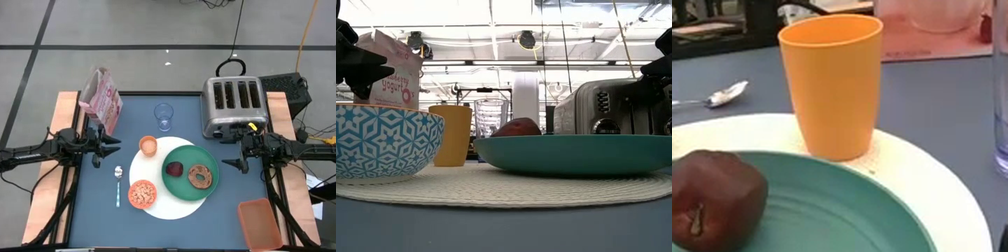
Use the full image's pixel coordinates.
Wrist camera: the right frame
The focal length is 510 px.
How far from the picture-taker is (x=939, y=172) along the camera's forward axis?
39.5 cm

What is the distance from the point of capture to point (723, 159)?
29.4 cm

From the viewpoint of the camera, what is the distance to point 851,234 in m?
0.32

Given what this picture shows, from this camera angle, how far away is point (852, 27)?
0.43 metres

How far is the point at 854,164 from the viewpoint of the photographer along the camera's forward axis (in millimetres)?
413

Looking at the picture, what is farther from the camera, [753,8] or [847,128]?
[753,8]

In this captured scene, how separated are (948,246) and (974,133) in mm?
161

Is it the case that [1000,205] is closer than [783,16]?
Yes

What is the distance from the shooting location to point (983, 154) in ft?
1.38

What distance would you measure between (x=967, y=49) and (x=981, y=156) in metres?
0.23

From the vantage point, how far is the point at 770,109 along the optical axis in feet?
1.74

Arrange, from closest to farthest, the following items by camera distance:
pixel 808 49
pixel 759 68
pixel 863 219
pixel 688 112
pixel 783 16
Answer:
pixel 863 219, pixel 808 49, pixel 688 112, pixel 759 68, pixel 783 16

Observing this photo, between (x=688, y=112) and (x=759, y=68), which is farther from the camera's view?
(x=759, y=68)

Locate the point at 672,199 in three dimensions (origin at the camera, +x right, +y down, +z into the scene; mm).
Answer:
(-97, 42, 287)

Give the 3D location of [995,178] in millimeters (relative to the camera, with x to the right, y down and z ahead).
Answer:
(110, 39, 389)

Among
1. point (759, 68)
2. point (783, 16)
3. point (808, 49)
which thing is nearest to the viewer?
point (808, 49)

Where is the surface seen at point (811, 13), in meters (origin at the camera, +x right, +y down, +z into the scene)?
(-0.044, -0.164, 0.770)

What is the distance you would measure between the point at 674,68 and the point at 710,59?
0.171 ft

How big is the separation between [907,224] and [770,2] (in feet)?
1.61

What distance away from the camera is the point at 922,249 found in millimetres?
276

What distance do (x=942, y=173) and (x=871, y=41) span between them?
0.361 ft

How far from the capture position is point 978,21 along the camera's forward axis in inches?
23.71

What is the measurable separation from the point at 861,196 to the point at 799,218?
1.90 inches
